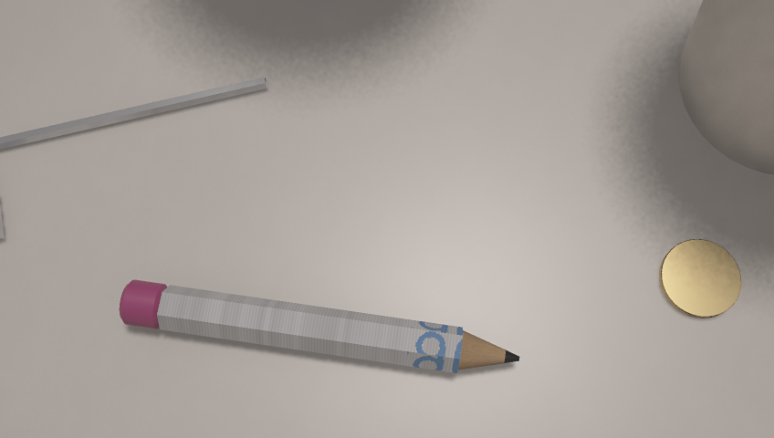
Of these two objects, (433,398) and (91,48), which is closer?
(433,398)

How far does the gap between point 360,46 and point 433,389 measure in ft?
0.293

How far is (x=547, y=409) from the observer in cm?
19.2

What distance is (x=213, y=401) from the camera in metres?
0.194

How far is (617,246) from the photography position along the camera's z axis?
203 mm

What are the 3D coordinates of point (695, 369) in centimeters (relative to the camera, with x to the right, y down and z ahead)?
(7.1, 3.5, 19.5)

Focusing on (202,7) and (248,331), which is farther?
(202,7)

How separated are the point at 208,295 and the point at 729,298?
0.398 ft

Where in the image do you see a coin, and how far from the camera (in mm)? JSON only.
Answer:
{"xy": [700, 278], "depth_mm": 199}

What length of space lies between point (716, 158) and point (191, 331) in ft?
0.441

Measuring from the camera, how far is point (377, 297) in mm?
200

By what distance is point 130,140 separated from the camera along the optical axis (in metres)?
0.212

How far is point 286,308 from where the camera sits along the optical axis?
0.190 metres

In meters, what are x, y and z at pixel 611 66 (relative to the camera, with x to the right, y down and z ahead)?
(0.058, -0.039, 0.217)

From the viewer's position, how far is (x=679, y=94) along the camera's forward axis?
0.214 m

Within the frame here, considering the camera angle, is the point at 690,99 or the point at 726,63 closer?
the point at 726,63

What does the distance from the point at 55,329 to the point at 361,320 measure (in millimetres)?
73

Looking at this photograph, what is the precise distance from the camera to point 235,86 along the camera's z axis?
213 millimetres
